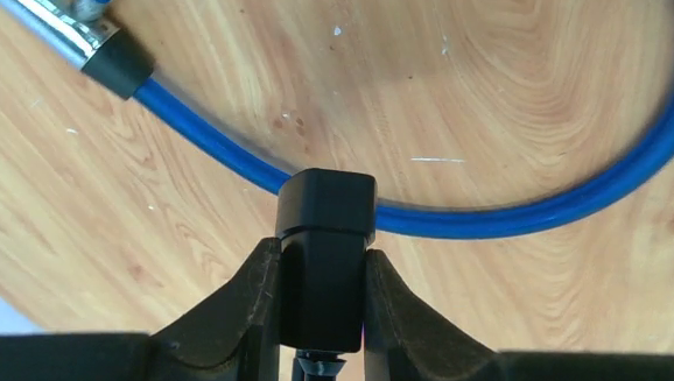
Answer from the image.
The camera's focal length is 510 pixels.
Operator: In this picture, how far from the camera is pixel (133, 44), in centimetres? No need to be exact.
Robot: 21 centimetres.
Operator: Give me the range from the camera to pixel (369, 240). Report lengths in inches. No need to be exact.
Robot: 5 inches.
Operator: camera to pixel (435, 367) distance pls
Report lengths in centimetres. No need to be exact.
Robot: 7 centimetres.
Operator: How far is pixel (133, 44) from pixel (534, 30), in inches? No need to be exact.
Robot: 6 inches.
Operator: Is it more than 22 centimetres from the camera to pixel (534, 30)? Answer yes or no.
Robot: No.
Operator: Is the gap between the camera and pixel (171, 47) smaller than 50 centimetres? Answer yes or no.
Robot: Yes.
